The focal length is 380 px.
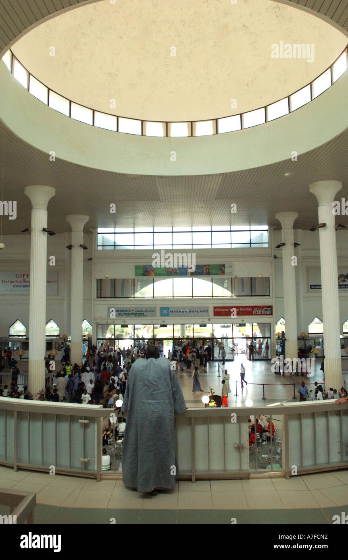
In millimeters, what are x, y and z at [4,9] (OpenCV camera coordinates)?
(-3096, -4949, 6867)

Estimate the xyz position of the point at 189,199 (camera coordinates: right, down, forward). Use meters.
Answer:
(0.82, -4.22, 19.62)

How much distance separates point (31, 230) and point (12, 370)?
7030mm

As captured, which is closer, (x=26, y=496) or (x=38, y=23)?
(x=26, y=496)

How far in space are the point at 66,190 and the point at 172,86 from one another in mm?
6671

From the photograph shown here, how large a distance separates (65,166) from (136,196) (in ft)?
15.5

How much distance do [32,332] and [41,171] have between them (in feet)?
22.2

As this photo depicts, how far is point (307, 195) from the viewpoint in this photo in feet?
63.0

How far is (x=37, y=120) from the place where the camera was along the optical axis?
12969 mm

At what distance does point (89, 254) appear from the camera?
28.2 m

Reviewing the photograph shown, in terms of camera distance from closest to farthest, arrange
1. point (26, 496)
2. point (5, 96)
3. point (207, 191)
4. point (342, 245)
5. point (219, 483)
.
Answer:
point (26, 496) → point (219, 483) → point (5, 96) → point (207, 191) → point (342, 245)

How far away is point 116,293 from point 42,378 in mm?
12065

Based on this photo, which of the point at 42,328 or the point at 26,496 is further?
the point at 42,328

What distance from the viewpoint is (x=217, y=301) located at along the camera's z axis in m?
27.3

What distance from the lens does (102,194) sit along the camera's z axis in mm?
18281

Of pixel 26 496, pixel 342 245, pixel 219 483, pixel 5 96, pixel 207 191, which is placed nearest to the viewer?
pixel 26 496

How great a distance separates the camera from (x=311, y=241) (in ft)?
92.1

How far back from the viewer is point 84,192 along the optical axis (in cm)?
1798

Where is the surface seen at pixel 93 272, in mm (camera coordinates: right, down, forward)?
(-5977, -523, 27844)

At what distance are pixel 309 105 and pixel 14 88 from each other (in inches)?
396

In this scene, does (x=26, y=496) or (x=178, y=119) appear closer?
(x=26, y=496)

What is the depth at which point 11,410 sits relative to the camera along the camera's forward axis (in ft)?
13.7

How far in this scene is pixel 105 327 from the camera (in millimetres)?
27875
